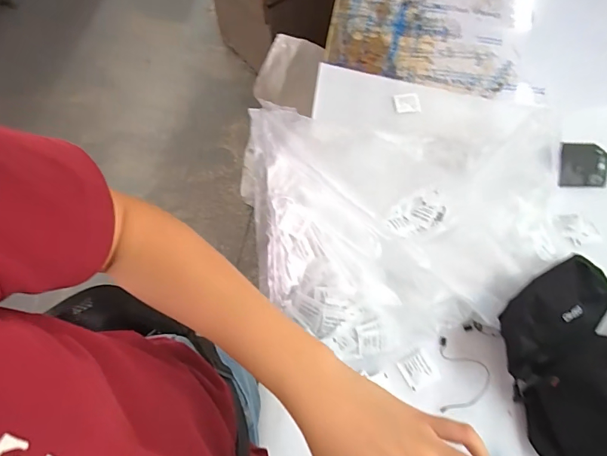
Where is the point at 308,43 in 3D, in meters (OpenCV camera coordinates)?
(0.014, -0.524, 1.133)

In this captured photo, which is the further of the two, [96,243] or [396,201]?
[396,201]

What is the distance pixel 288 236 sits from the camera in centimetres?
52.7

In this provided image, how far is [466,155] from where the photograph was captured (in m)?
0.609

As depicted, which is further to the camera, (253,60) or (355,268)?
(253,60)

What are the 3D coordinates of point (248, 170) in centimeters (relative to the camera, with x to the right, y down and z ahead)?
(-19.3, -19.9, 138.4)

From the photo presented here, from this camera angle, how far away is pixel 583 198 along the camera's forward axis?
2.039 feet

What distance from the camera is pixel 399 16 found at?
0.807 m

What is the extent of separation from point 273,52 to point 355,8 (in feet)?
1.248

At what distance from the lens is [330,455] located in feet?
0.816

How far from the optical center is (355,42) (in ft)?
2.517

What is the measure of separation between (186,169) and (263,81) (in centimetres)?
53.7

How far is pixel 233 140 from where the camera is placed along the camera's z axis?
5.219ft

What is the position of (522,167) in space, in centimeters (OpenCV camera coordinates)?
(31.5, -8.7, 57.1)

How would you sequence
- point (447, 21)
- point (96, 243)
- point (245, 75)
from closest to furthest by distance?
point (96, 243), point (447, 21), point (245, 75)

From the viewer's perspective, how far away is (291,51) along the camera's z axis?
113.0cm

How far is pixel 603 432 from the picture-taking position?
1.394ft

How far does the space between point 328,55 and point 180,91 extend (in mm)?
1165

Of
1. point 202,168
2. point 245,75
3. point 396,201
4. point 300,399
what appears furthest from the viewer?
point 245,75

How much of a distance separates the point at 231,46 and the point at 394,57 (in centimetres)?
125.2

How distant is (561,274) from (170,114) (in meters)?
1.564

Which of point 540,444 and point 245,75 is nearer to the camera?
point 540,444

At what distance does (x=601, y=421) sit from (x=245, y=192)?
1.150m
